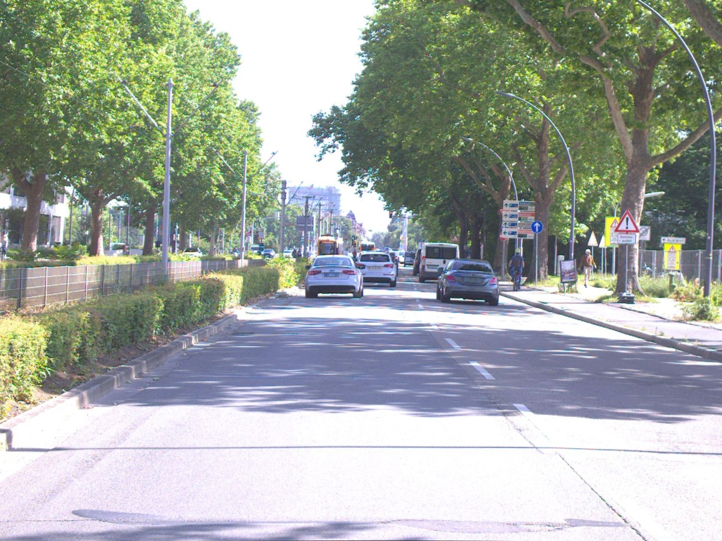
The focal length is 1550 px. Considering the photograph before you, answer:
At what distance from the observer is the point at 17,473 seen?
35.5 feet

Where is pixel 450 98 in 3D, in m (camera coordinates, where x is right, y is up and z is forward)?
(4.21, 8.05, 72.69)

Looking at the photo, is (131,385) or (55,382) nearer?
(55,382)

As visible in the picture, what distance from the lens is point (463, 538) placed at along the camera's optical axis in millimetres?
8549

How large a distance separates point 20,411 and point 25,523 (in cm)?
374

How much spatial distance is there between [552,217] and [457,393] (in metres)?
60.0

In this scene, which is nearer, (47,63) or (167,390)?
(167,390)

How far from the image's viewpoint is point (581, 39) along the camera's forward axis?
45.7 meters

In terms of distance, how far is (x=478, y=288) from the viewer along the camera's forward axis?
4763cm

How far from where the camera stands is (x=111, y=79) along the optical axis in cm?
7652

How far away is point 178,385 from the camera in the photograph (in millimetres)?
17875

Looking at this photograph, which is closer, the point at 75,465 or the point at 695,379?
the point at 75,465

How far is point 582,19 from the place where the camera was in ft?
145

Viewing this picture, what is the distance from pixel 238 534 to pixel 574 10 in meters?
40.0

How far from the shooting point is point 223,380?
735 inches

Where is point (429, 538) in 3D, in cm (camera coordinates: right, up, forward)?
(38, -146, 848)

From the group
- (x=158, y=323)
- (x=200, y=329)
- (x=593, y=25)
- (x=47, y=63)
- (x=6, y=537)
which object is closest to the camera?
(x=6, y=537)

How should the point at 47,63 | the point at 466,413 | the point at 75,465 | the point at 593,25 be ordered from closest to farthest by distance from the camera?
the point at 75,465 → the point at 466,413 → the point at 593,25 → the point at 47,63

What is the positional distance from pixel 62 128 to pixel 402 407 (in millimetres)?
65680

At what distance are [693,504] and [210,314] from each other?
18.7 m

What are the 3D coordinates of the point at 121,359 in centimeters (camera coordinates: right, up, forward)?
(-289, -107, 1869)

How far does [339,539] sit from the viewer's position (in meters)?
8.44

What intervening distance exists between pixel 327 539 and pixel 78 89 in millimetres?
67197
